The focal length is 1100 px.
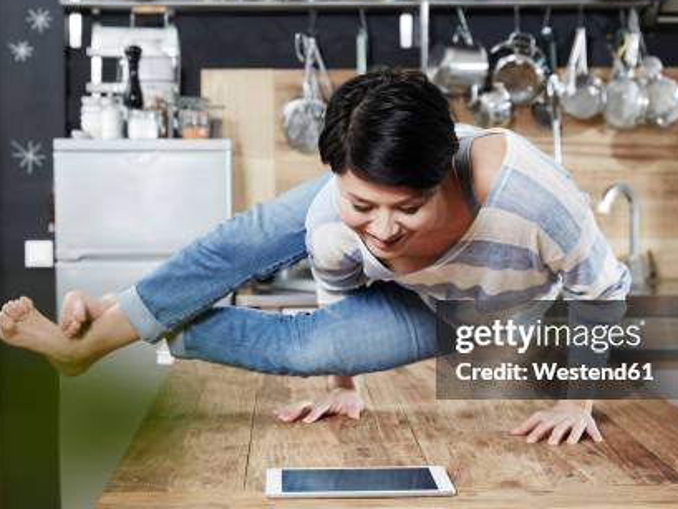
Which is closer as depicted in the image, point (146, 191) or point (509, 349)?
point (509, 349)

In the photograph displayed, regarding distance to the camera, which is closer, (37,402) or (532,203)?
(532,203)

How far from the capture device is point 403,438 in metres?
1.67

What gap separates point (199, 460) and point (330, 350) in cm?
41

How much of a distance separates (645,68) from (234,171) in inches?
57.9

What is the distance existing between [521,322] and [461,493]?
2.04 feet

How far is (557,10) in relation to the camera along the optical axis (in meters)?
3.93

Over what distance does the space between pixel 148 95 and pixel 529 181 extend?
2.35 metres

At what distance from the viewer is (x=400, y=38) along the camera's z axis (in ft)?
12.7

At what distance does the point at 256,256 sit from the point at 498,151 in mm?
514

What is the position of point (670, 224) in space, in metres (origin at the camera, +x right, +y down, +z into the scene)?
(1.20, -0.11, 3.99)

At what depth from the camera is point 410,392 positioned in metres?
2.05

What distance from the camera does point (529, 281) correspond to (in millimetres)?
1828

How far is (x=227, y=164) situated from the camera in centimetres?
347

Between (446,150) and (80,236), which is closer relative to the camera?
(446,150)

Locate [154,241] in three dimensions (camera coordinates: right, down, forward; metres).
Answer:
(-0.58, -0.04, 3.46)

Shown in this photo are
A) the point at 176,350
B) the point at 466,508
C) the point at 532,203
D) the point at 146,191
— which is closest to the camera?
the point at 466,508

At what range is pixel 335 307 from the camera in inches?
77.9

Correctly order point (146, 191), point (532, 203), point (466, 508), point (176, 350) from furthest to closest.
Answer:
1. point (146, 191)
2. point (176, 350)
3. point (532, 203)
4. point (466, 508)

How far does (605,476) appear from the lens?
1464 mm

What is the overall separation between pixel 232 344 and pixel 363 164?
604 millimetres

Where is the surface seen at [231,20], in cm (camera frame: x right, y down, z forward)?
(-38, -83, 390)

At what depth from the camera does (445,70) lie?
12.3 ft
